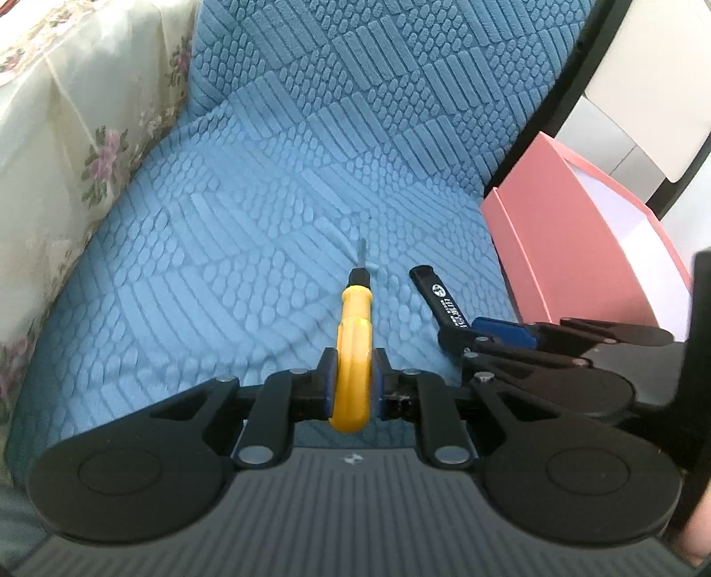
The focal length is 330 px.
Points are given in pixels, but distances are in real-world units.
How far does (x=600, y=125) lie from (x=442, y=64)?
1.716ft

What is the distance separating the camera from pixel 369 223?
29.7 centimetres

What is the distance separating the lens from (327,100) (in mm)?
308

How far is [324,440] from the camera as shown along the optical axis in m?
0.164

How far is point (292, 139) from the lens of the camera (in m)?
0.328

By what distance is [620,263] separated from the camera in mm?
193

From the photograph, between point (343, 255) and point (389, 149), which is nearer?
point (343, 255)

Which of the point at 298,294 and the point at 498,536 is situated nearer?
the point at 498,536

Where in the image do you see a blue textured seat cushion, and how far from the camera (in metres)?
[249,231], 0.248 metres

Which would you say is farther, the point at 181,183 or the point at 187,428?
the point at 181,183

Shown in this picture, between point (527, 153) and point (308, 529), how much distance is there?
0.374 meters

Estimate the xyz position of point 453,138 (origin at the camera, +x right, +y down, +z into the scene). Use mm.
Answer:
(115, -156, 336)

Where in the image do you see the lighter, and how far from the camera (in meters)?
(437, 297), 0.254 meters

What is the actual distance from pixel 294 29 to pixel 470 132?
0.218 meters

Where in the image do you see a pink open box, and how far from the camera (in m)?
[577, 248], 0.237 m

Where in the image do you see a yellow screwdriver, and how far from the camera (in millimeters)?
(353, 337), 151 millimeters

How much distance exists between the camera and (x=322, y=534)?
1.56 inches

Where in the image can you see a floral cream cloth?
(66, 155)

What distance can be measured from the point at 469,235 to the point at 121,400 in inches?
13.49

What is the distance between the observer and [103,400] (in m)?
0.140

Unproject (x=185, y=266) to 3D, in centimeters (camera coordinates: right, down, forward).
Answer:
(-11.6, -0.8, 21.1)

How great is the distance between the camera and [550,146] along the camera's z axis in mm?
272
